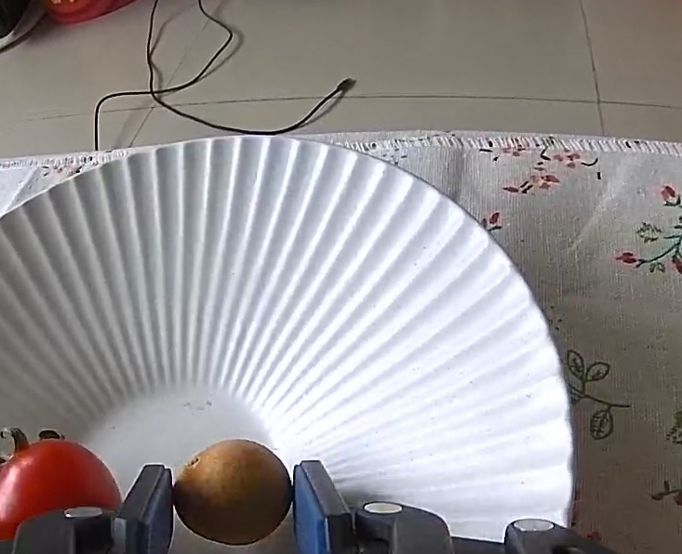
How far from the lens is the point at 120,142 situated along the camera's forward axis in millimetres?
885

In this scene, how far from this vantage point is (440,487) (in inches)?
5.73

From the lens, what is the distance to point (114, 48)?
1.053 metres

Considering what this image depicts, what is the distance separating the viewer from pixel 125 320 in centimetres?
20.6

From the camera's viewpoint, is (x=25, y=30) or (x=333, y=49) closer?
(x=333, y=49)

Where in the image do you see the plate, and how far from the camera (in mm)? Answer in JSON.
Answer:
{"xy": [238, 265], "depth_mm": 204}

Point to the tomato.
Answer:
(46,501)

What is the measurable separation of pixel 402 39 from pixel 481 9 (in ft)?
0.438

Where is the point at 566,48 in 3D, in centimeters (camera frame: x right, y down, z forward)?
(30.3, -29.9, 84.7)

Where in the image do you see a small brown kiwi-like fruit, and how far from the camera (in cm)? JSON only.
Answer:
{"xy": [234, 489], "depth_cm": 12.7}

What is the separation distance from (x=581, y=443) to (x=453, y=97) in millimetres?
703

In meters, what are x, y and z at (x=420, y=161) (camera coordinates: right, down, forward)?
(0.029, -0.042, 0.250)

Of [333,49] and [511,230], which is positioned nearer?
[511,230]

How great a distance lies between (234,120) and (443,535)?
822mm

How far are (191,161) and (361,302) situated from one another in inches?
2.95

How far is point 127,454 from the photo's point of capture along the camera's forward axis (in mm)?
189

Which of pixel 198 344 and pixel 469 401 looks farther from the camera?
pixel 198 344

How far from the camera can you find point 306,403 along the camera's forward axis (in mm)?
181

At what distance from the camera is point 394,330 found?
6.92 inches

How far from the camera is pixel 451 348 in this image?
0.163 meters
